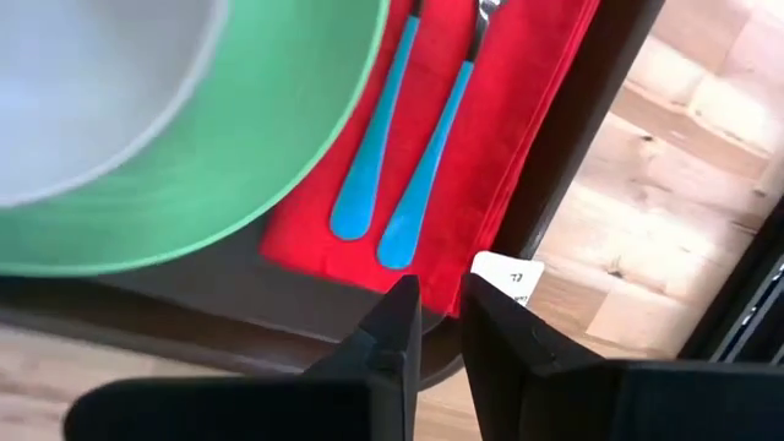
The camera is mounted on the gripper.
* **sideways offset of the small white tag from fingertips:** right: 5.2 centimeters
